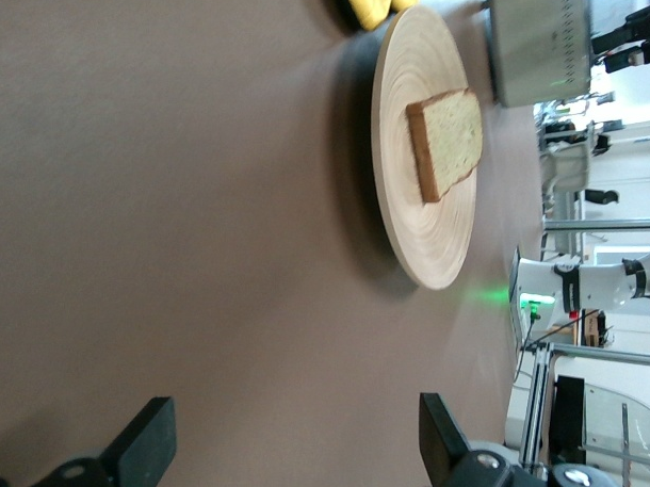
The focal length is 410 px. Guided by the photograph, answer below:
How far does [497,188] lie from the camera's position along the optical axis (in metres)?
0.915

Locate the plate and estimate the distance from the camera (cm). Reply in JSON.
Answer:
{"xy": [434, 237], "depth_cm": 50.2}

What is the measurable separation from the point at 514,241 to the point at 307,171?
0.918 m

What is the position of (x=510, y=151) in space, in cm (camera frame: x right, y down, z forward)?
(48.2, -23.7, 106.6)

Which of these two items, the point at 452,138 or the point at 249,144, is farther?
the point at 452,138

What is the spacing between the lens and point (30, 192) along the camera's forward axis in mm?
165

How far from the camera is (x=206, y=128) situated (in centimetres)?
24.1

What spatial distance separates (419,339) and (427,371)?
0.178 ft

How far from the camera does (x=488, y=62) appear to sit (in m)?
0.872

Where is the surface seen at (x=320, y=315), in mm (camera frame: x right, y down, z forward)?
(-4, 58, 331)

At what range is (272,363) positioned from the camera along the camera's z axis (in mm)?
283

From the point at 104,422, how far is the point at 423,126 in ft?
1.305

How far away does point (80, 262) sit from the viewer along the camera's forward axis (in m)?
0.180

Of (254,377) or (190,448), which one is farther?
(254,377)

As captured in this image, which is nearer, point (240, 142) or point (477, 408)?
point (240, 142)

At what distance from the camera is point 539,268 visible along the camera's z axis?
1028 mm

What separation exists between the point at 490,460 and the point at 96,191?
18.6 cm

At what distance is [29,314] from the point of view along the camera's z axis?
163mm
